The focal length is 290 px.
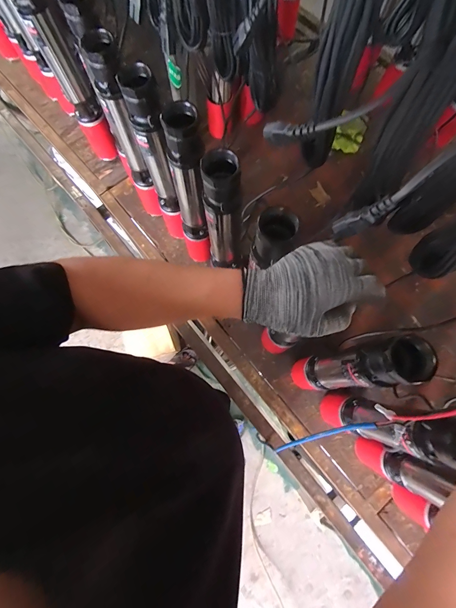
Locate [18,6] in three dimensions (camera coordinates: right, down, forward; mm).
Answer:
(-400, -569, 547)

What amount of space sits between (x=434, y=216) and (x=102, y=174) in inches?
34.99

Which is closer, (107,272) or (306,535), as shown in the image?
(107,272)

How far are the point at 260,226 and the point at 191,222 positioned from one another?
11.76 inches

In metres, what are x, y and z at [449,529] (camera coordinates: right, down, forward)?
(0.184, 0.187, 0.238)

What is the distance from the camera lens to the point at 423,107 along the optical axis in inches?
12.00

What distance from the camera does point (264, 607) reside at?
1266mm

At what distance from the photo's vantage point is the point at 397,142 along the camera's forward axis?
0.35 m

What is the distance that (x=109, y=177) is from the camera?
897 mm

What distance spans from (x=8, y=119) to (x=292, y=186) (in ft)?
3.15

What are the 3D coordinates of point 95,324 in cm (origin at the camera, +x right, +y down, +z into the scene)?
(-18.3, 2.8, 39.5)

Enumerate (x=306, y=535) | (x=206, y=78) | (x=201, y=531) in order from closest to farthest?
(x=201, y=531)
(x=206, y=78)
(x=306, y=535)

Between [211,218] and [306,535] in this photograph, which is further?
[306,535]

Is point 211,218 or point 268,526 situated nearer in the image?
point 211,218

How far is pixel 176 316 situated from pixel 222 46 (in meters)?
0.51

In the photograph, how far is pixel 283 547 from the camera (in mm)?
1328

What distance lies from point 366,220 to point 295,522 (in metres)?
1.54

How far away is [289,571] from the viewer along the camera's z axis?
130.3 centimetres

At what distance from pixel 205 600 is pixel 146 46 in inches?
55.47

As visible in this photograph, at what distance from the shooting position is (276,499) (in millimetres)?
1370

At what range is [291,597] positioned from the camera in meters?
1.34

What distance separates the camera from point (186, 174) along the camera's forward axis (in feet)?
1.61

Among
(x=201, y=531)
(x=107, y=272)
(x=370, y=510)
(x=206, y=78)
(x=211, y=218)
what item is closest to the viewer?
(x=201, y=531)
